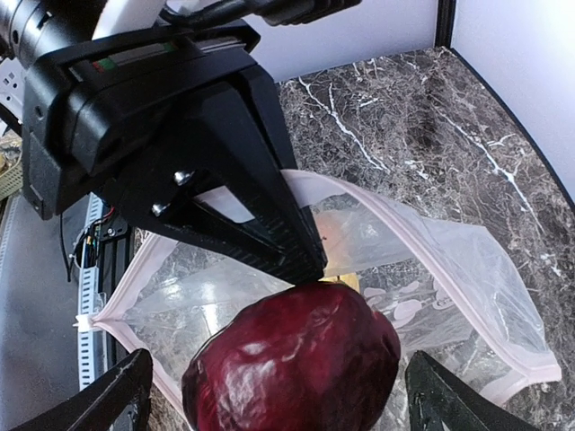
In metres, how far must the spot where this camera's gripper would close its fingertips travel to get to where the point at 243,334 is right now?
0.018

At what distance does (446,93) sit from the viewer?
19.14 inches

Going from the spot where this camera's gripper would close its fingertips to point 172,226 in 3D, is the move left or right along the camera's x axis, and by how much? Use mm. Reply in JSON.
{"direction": "left", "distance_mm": 40}

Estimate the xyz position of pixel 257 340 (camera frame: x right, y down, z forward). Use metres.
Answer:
(-0.007, 0.039, 0.090)

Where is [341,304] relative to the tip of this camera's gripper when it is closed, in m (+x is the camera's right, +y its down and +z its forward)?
(0.020, -0.023, 0.003)

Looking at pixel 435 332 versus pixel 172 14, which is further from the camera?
pixel 435 332

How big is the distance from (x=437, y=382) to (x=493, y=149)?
0.483 m

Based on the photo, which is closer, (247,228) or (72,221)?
(247,228)

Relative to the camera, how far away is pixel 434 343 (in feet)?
1.032

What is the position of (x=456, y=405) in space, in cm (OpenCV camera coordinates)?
(4.6, 4.9, 6.1)

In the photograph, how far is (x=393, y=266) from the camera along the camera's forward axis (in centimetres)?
37.1

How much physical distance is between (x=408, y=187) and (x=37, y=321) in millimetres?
708

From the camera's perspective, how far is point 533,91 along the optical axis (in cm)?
37.6

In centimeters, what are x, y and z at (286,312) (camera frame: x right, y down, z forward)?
(0.2, 3.1, 9.6)

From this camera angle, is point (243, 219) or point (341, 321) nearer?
point (341, 321)

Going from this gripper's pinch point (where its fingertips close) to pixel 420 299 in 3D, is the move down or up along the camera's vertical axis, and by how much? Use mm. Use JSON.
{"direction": "down", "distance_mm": 51}

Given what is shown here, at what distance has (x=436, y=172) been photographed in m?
0.418

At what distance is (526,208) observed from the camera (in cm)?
35.5

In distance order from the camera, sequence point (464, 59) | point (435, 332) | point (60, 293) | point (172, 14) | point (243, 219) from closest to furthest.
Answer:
point (172, 14) < point (243, 219) < point (435, 332) < point (60, 293) < point (464, 59)

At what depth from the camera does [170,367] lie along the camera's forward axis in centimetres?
36.6

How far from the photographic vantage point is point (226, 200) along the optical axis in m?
0.114

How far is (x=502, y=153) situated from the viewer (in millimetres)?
404

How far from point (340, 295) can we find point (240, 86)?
7.7 centimetres

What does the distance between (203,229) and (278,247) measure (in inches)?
1.14

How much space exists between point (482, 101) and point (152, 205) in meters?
0.593

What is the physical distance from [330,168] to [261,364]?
405mm

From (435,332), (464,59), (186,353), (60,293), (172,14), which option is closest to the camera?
(172,14)
